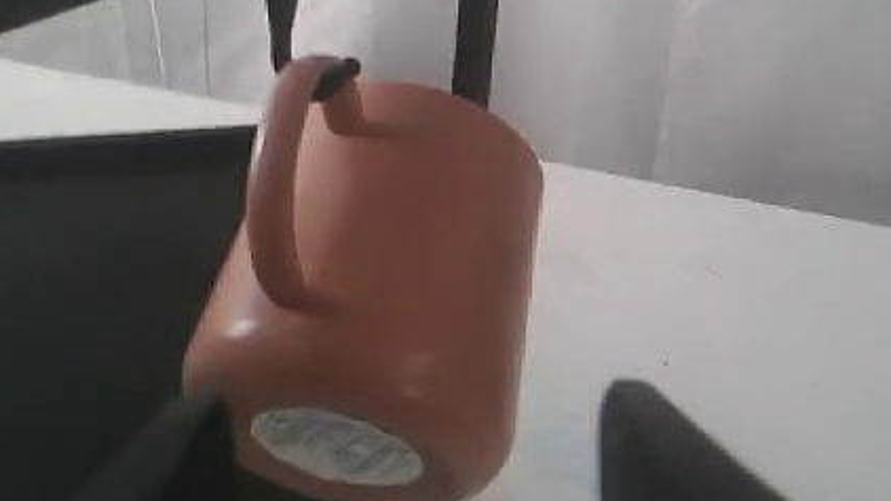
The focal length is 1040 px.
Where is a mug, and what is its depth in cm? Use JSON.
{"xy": [355, 341], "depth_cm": 25.2}
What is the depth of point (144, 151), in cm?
42.4
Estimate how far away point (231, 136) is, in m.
0.43
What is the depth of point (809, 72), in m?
0.76
